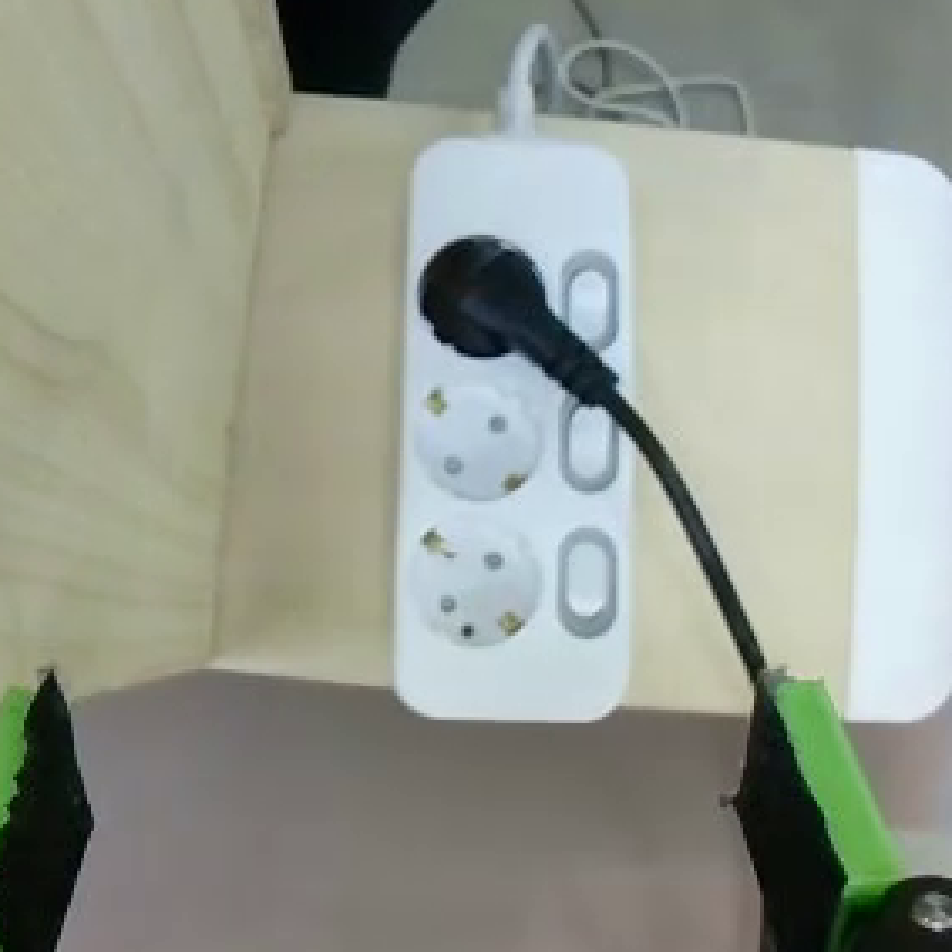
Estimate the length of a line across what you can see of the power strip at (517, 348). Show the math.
Actual span ≈ 18.2 cm
Edge pixels: (511, 717), (521, 135)
Span in the image = √((521 - 511)² + (717 - 135)²) = 582 px
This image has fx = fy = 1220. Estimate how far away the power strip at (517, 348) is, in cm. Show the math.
Depth = focal length · actual span / span in the image = 1220 · 18.2 / 582 = 38.2 cm
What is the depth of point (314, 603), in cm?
38.6
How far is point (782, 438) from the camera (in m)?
0.390
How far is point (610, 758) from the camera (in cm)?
41.9
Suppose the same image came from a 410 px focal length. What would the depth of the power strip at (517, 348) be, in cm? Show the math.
Depth = focal length · actual span / span in the image = 410 · 18.2 / 582 = 12.8 cm
